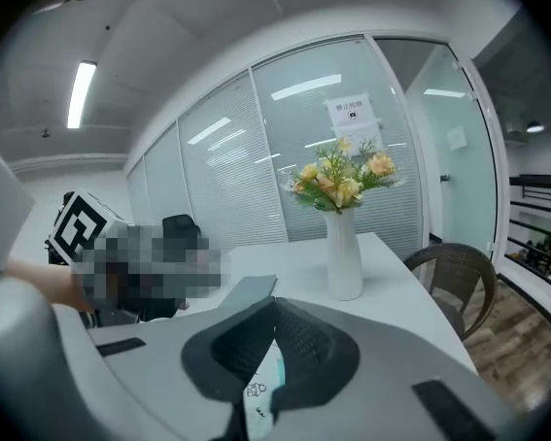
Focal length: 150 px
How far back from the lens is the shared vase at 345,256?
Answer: Estimated at 30.9 cm.
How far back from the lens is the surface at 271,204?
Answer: Estimated at 118.6 cm.
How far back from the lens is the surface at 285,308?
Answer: Estimated at 9.1 cm.
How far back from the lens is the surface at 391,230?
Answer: Estimated at 88.5 cm.
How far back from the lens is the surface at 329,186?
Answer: Estimated at 28.0 cm.
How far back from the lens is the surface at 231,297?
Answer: Estimated at 43.1 cm.
